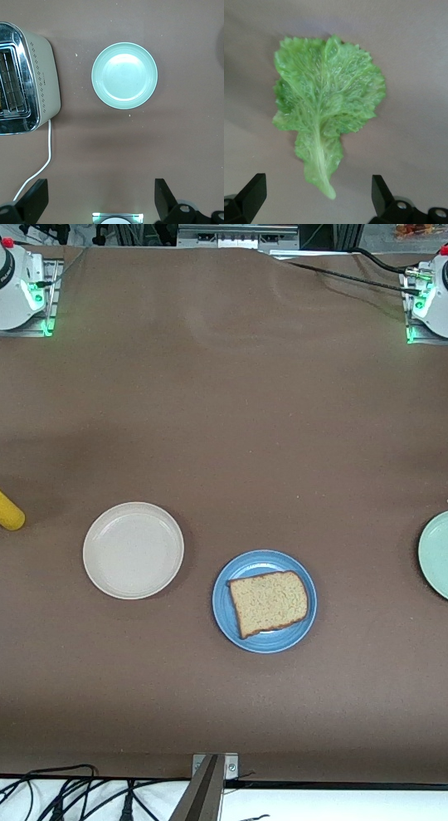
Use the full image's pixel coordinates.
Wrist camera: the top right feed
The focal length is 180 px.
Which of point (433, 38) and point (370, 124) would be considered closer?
point (433, 38)

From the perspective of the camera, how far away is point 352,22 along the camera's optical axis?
16.8cm

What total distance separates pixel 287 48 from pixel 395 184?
21.4cm

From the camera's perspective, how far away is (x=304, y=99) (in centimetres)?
17.7

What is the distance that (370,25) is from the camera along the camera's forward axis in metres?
0.168

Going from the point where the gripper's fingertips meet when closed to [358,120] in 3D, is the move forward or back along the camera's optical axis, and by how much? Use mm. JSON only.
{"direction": "forward", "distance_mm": 39}

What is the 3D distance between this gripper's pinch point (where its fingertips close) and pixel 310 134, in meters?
0.049

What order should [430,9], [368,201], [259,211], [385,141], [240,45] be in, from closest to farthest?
1. [430,9]
2. [240,45]
3. [385,141]
4. [368,201]
5. [259,211]

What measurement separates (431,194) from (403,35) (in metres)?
0.209

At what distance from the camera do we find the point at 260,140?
9.23 inches

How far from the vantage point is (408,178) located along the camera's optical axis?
0.236 m

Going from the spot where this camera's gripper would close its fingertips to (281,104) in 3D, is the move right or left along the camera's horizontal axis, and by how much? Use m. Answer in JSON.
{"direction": "left", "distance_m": 0.047}

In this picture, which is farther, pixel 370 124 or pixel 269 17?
pixel 370 124

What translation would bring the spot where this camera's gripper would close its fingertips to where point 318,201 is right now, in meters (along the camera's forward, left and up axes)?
(0.108, 0.013, -0.076)

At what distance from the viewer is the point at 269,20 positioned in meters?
0.174

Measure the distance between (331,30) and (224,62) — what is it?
123mm

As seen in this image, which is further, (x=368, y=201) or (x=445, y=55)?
(x=368, y=201)

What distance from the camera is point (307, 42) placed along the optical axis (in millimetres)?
172

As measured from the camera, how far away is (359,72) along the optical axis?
0.177 m

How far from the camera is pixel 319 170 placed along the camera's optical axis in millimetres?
198

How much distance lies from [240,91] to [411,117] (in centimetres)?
19.7

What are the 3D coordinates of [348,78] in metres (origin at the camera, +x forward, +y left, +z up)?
(0.177, -0.012, 0.033)

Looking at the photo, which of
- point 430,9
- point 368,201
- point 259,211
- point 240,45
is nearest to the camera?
point 430,9

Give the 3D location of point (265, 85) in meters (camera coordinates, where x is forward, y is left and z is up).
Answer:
(0.202, 0.080, 0.030)

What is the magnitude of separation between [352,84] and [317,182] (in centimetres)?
11.4

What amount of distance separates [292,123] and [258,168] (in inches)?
4.31

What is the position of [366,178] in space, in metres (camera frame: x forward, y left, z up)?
(0.243, -0.042, -0.090)
